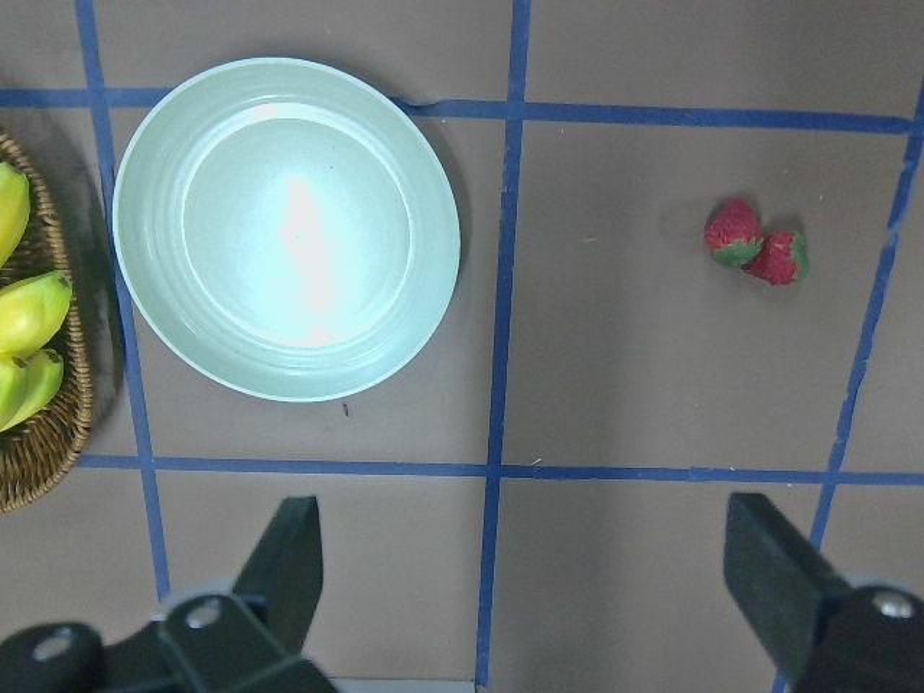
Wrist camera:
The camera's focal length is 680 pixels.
Input: Give me the side offset to the plate at [286, 220], measured from the fingertips. Use metres.
Output: left: 0.128
Input: Robot self-check: advance 0.1 metres in gripper direction; still short of the plate at [286, 220]? (yes/no)
Output: Yes.
